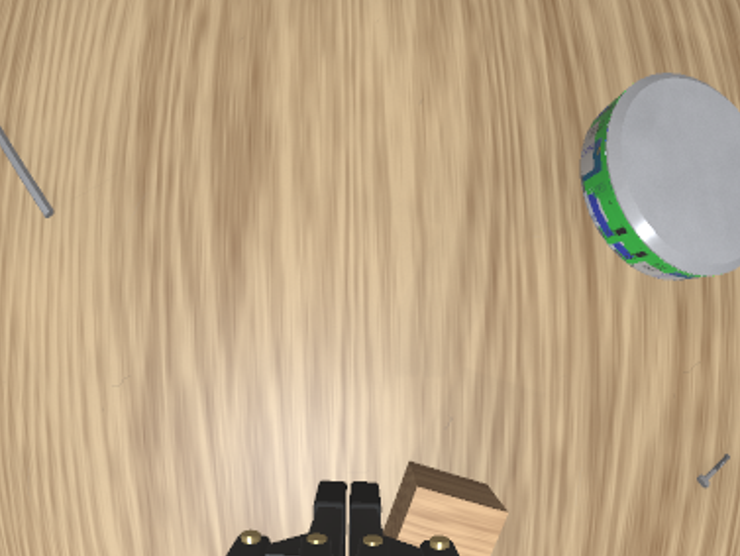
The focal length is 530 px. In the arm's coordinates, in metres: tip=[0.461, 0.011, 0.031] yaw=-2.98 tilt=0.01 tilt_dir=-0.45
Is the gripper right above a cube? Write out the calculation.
Cube: at (448, 513)
Spot straight below the gripper: (351, 474)
Error right in the picture ~ 0.034 m
Error up in the picture ~ -0.003 m
Picture right, in the arm's axes = (cos(yaw), sin(yaw)) = (cos(-2.98), sin(-2.98)) = (-0.987, -0.161)
Picture up, in the arm's axes = (-sin(yaw), cos(yaw)) = (0.161, -0.987)
Move = error right * picture right + error up * picture up = 0.034 * (-0.987, -0.161) + (-0.003) * (0.161, -0.987) = (-0.034, -0.003) m
Target = tip + move = (0.461, 0.011) + (-0.034, -0.003) = (0.427, 0.008) m
Distance to move = sqrt((-0.034)**2 + (-0.003)**2) = 0.034 m
Lined up (within 0.02 m)? 0.034 >= 0.02, so no
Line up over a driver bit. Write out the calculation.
Driver bit: at (22, 171)
Spot straight below the gripper: (351, 474)
Error right in the picture ~ -0.155 m
Error up in the picture ~ 0.128 m
Picture right, in the arm's axes = (cos(yaw), sin(yaw)) = (cos(-2.98), sin(-2.98)) = (-0.987, -0.161)
Picture up, in the arm's axes = (-sin(yaw), cos(yaw)) = (0.161, -0.987)
Move = error right * picture right + error up * picture up = -0.155 * (-0.987, -0.161) + 0.128 * (0.161, -0.987) = (0.174, -0.101) m
Target = tip + move = (0.461, 0.011) + (0.174, -0.101) = (0.635, -0.090) m
Distance to move = sqrt(0.174**2 + (-0.101)**2) = 0.201 m
Lined up before moving (within 0.02 m)? 0.201 >= 0.02, so no
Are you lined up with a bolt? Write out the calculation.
Bolt: at (705, 478)
Spot straight below the gripper: (351, 474)
Error right in the picture ~ 0.162 m
Error up in the picture ~ -0.005 m
Picture right, in the arm's axes = (cos(yaw), sin(yaw)) = (cos(-2.98), sin(-2.98)) = (-0.987, -0.161)
Picture up, in the arm's axes = (-sin(yaw), cos(yaw)) = (0.161, -0.987)
Move = error right * picture right + error up * picture up = 0.162 * (-0.987, -0.161) + (-0.005) * (0.161, -0.987) = (-0.161, -0.021) m
Target = tip + move = (0.461, 0.011) + (-0.161, -0.021) = (0.300, -0.010) m
Distance to move = sqrt((-0.161)**2 + (-0.021)**2) = 0.162 m
Lined up (within 0.02 m)? 0.162 >= 0.02, so no
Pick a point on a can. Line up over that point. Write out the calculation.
Can: at (676, 179)
Spot straight below the gripper: (351, 474)
Error right in the picture ~ 0.120 m
Error up in the picture ~ 0.118 m
Picture right, in the arm's axes = (cos(yaw), sin(yaw)) = (cos(-2.98), sin(-2.98)) = (-0.987, -0.161)
Picture up, in the arm's axes = (-sin(yaw), cos(yaw)) = (0.161, -0.987)
Move = error right * picture right + error up * picture up = 0.120 * (-0.987, -0.161) + 0.118 * (0.161, -0.987) = (-0.099, -0.136) m
Target = tip + move = (0.461, 0.011) + (-0.099, -0.136) = (0.362, -0.125) m
Distance to move = sqrt((-0.099)**2 + (-0.136)**2) = 0.168 m
Lined up before moving (within 0.02 m)? 0.168 >= 0.02, so no
